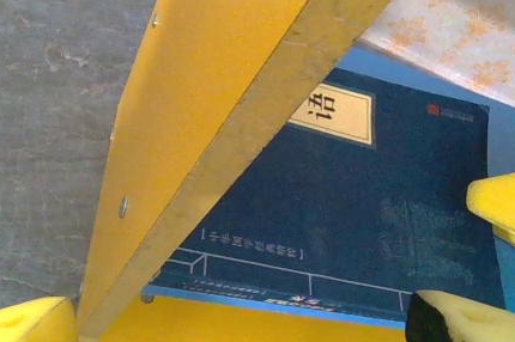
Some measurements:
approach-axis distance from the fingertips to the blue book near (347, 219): 12.1 cm
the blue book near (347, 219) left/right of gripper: right
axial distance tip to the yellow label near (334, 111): 17.0 cm
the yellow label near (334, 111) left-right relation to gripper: right
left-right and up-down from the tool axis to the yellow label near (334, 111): 4.9 cm right, 2.4 cm down
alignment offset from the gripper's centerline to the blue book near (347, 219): 5.0 cm right, 6.0 cm down
